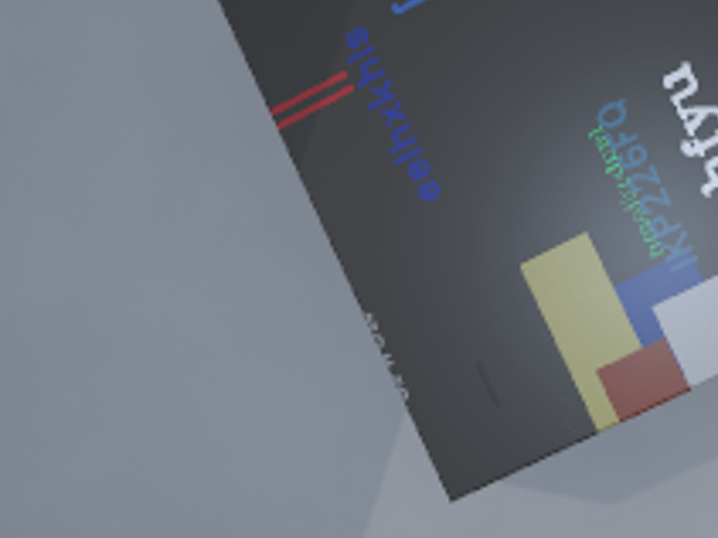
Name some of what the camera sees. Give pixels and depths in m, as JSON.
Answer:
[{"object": "box", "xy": [529, 124], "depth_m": 0.181}]

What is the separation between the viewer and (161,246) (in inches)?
9.54

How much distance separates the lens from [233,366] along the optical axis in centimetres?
23.4

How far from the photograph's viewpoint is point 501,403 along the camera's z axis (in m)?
0.18

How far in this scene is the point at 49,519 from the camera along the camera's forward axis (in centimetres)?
25.4
